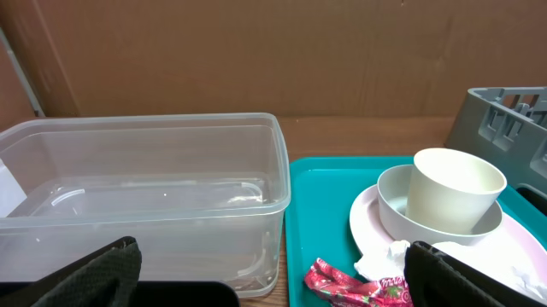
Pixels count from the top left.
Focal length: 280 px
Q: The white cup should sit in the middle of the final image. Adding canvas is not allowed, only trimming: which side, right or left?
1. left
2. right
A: 1
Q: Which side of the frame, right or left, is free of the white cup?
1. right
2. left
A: 2
